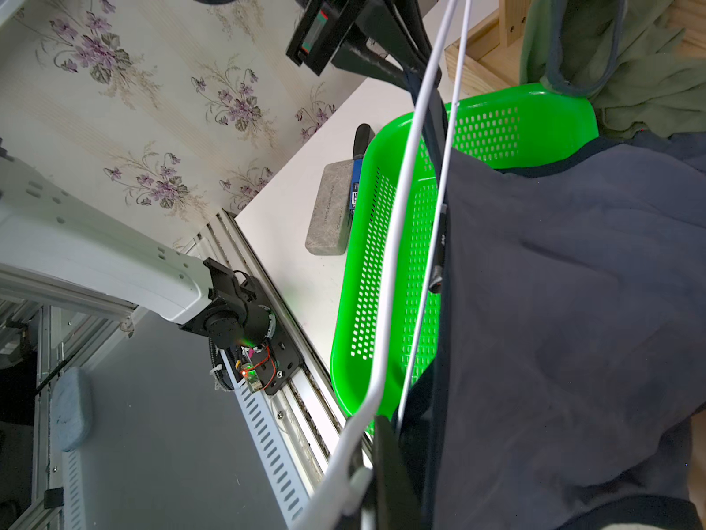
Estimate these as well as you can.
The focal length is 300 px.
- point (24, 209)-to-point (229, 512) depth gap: 19 cm
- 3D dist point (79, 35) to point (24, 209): 37 cm
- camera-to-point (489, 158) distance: 41 cm
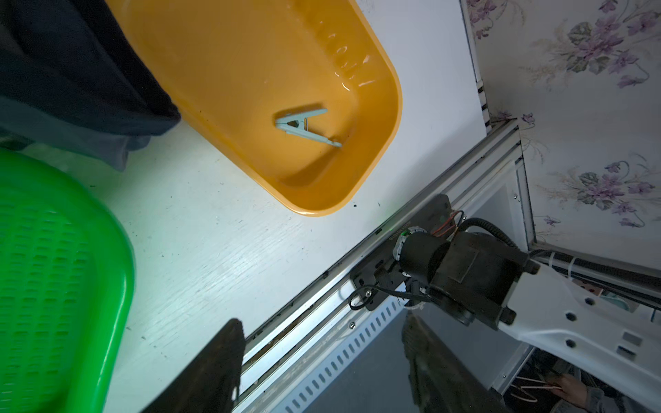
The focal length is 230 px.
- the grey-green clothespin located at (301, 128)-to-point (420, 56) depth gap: 7 cm
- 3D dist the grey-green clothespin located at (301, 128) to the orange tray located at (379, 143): 8 cm
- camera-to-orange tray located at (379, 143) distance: 24 cm
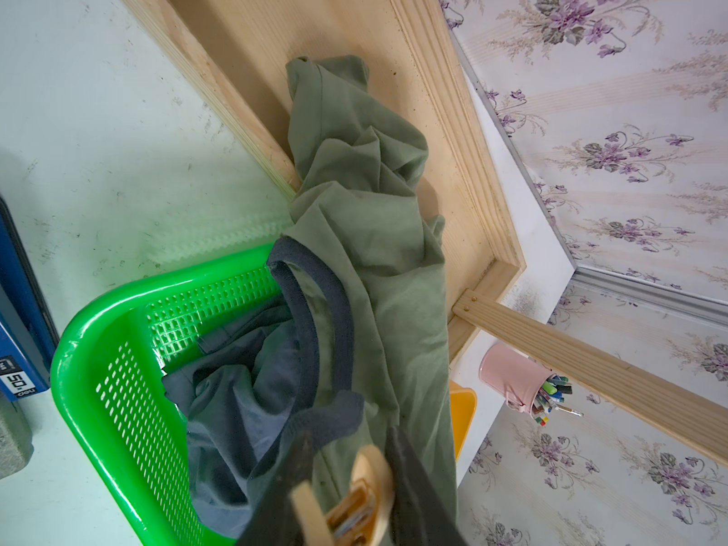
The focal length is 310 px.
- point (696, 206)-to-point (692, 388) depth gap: 17 cm
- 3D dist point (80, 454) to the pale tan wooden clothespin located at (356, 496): 37 cm
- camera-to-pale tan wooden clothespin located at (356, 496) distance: 8 cm
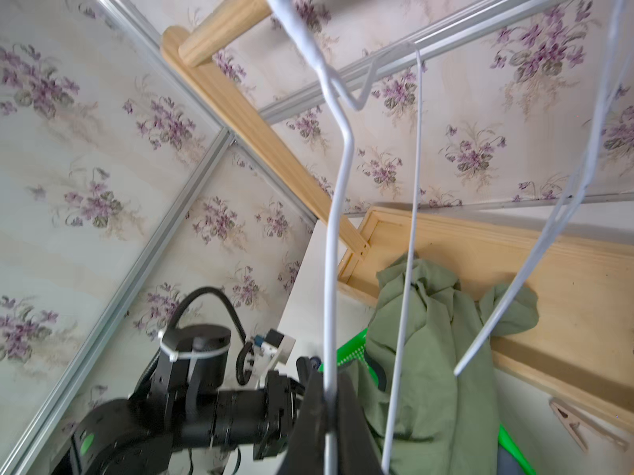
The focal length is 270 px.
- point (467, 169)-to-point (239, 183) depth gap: 19 cm
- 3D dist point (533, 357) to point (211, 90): 64 cm
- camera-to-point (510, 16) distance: 33 cm
